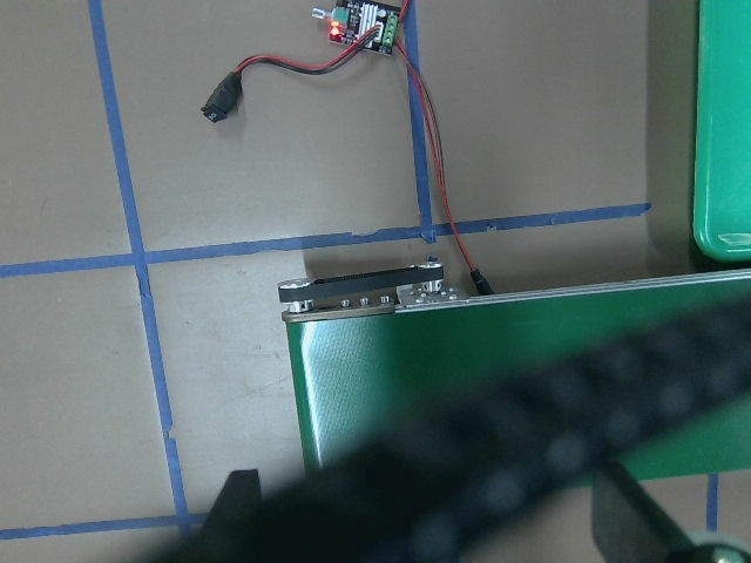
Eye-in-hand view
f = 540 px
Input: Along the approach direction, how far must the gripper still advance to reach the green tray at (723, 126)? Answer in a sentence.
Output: For the fingertips to be even with the green tray at (723, 126), the arm must advance 11.6 inches.
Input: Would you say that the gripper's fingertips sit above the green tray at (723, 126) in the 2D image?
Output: No.
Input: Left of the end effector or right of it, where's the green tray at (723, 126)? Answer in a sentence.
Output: With respect to the fingers, the green tray at (723, 126) is located on the right.
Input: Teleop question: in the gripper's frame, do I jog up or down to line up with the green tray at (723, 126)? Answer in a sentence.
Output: In the tool frame, pointing straight at the green tray at (723, 126) requires the gripper to move up.
